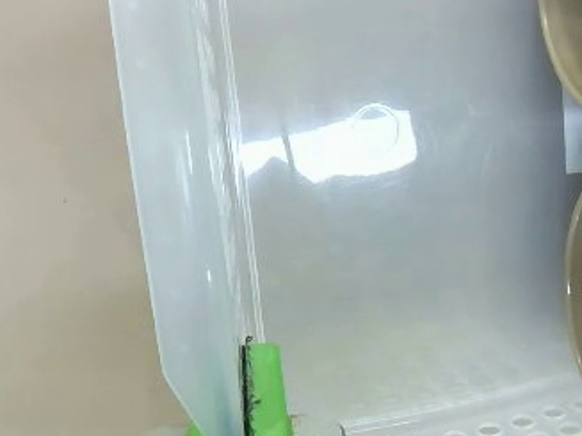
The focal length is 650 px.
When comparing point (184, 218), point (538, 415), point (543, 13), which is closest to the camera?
point (184, 218)

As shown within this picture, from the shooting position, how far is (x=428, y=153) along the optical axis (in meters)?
0.20

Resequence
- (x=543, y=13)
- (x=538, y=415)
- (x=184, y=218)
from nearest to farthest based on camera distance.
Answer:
(x=184, y=218), (x=543, y=13), (x=538, y=415)

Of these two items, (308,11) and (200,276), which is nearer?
(200,276)

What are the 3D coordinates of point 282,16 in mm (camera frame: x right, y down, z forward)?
(-2, -60, 187)

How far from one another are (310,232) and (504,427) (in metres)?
0.10

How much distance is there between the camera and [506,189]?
20.6cm

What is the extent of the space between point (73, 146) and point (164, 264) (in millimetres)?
123

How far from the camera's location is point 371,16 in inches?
7.44

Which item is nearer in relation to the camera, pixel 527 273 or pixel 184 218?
pixel 184 218

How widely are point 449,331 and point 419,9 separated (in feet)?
0.35

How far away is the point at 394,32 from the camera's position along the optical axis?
19.1cm

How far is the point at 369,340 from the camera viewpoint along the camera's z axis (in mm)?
212

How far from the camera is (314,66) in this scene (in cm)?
19.1

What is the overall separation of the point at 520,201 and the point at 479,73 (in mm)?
45

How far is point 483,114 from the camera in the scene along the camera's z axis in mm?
200

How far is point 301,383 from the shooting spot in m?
0.22

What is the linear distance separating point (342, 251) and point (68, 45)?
0.12 meters

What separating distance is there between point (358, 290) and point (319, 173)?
0.133 feet

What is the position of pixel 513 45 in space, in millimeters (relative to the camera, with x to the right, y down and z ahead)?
(73, -54, 195)

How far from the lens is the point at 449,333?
21.4 centimetres

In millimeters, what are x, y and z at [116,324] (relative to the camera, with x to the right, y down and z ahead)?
(-63, 39, 226)

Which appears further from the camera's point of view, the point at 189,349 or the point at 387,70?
the point at 387,70
